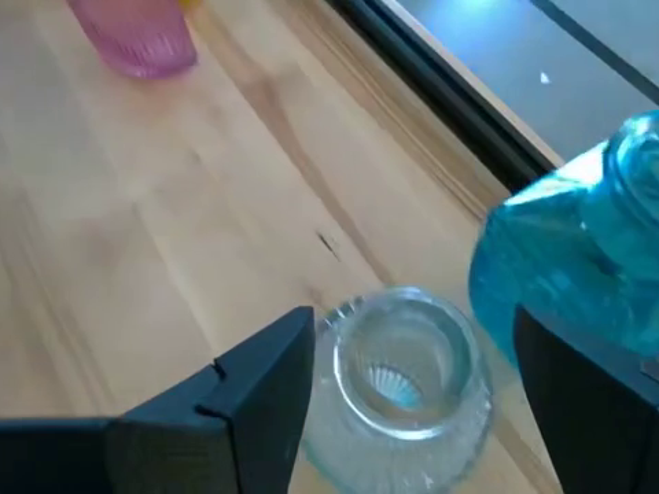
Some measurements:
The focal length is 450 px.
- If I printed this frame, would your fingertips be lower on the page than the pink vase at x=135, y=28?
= yes
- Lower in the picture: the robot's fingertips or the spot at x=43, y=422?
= the spot at x=43, y=422
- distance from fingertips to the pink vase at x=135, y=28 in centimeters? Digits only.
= 26.8
